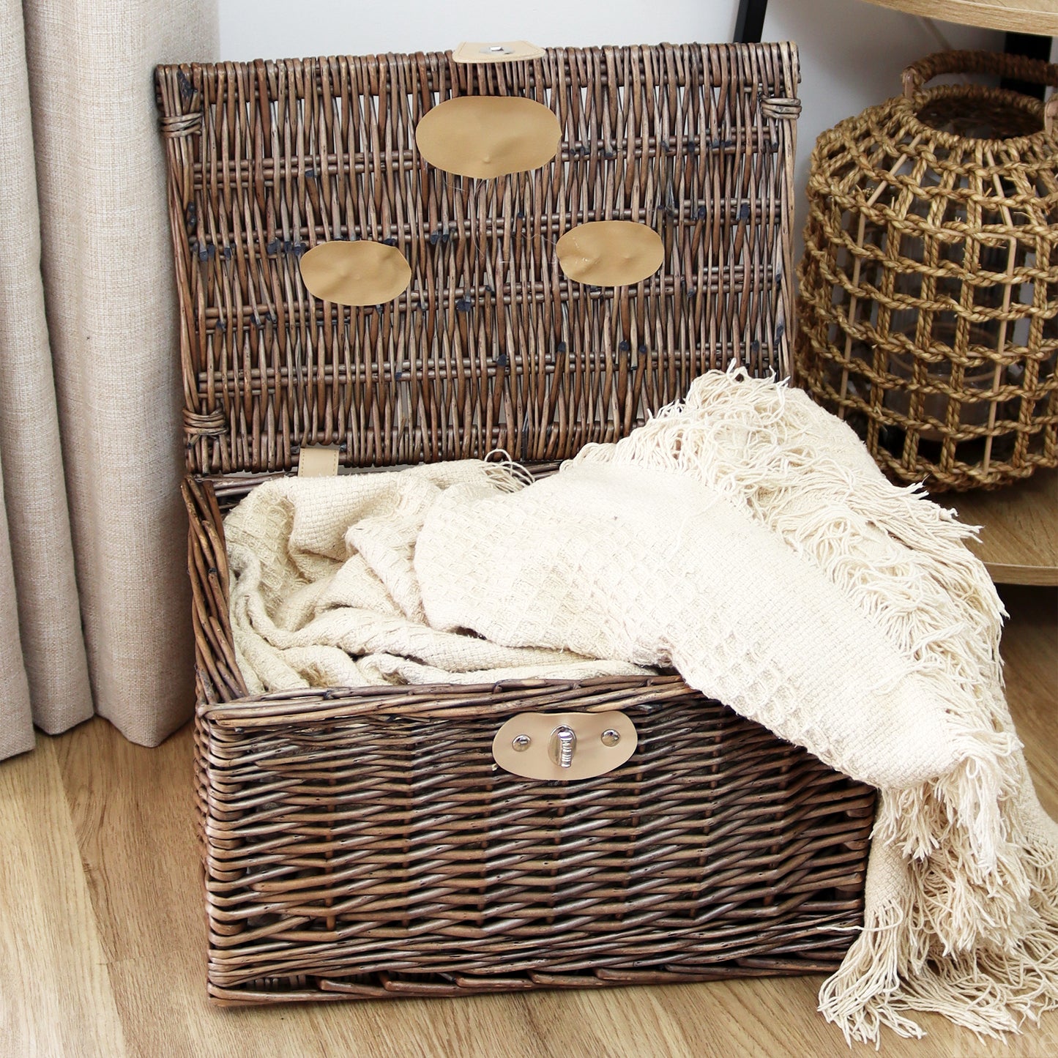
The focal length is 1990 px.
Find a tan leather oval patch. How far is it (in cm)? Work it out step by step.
Pixel: (487, 135)
Edges: (415, 138), (561, 133)
Apparent size = sqrt((561 - 415)^2 + (138 - 133)^2) = 146 px
Real size ≈ 10.4 cm
Depth = focal length * real size / apparent size = 1990 * 10.4 / 146 = 141.8 cm
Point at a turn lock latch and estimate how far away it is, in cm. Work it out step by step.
Pixel: (564, 744)
Edges: (492, 748), (637, 739)
Apparent size = sqrt((637 - 492)^2 + (748 - 739)^2) = 145 px
Real size ≈ 9.0 cm
Depth = focal length * real size / apparent size = 1990 * 9.0 / 145 = 123.5 cm
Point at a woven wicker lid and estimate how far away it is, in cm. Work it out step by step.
Pixel: (468, 251)
Edges: (178, 288), (786, 203)
Apparent size = sqrt((786 - 178)^2 + (288 - 203)^2) = 614 px
Real size ≈ 44.8 cm
Depth = focal length * real size / apparent size = 1990 * 44.8 / 614 = 145.2 cm
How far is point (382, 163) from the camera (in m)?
1.43
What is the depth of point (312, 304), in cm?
145.0
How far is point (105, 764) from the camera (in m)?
1.51
